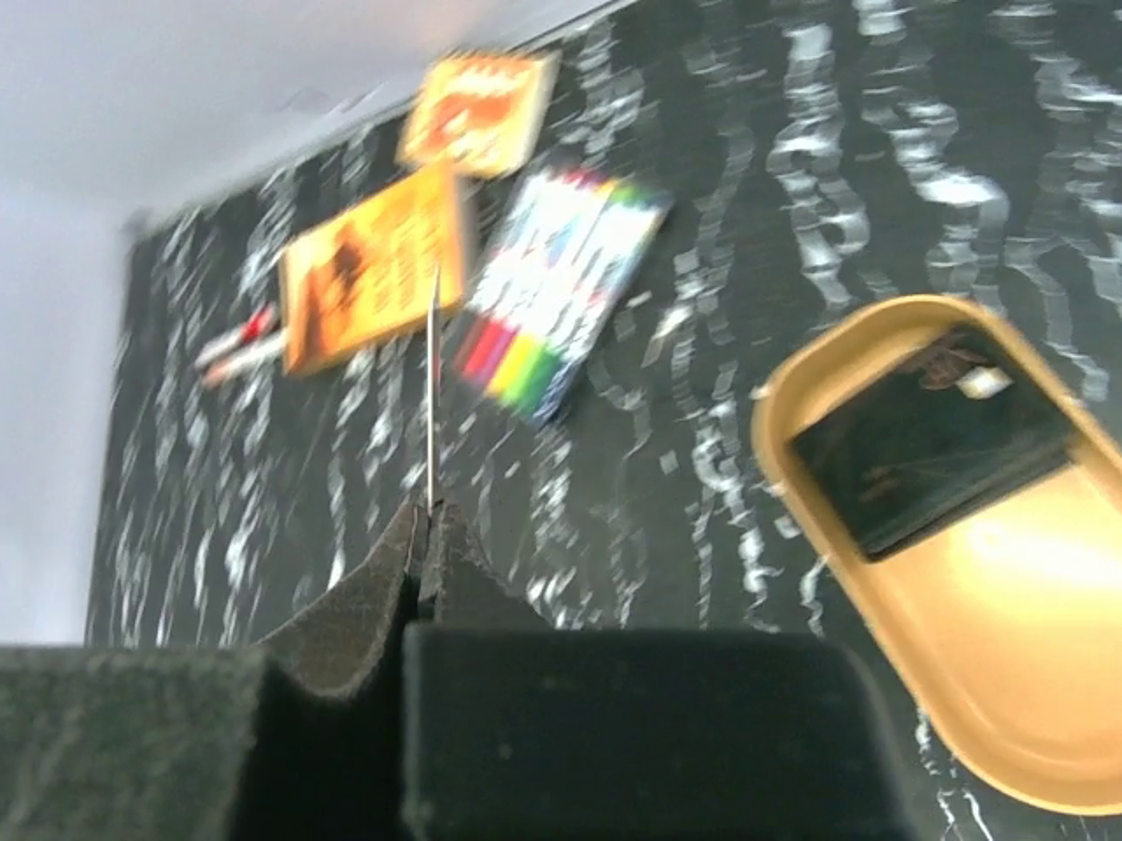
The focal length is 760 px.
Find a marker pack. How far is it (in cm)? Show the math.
Position in the image: (584, 218)
Edges: (487, 397), (604, 175)
Apparent size = sqrt((604 - 487)^2 + (397 - 175)^2) = 251 px
Real size: about 15.0 cm
Depth = focal length * real size / apparent size = 760 * 15.0 / 251 = 45.4 cm
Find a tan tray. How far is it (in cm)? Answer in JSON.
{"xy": [1038, 614], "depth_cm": 29.1}
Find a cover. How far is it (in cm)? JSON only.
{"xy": [362, 261], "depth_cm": 56.1}
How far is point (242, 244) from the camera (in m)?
0.715
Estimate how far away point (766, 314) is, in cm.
38.4
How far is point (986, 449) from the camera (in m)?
0.294
